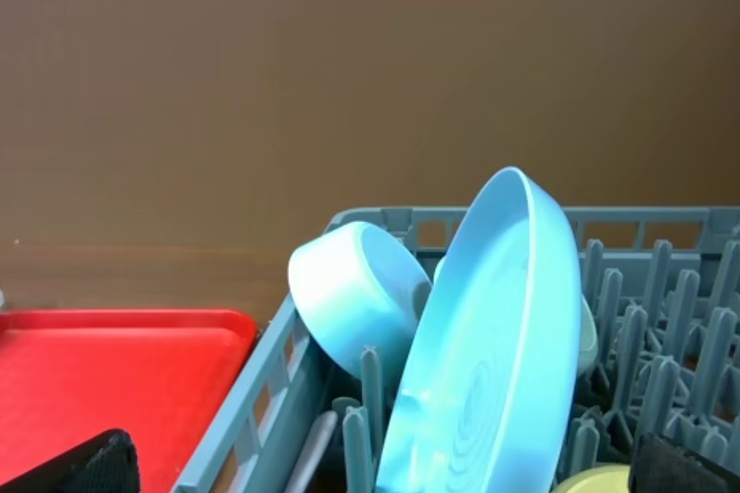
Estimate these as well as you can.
> Could you tell me how far to the left or right the pale blue plate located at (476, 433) is from the fingers? Use centimetres. No need to be exact. Return JSON. Count right as positive.
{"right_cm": 4}
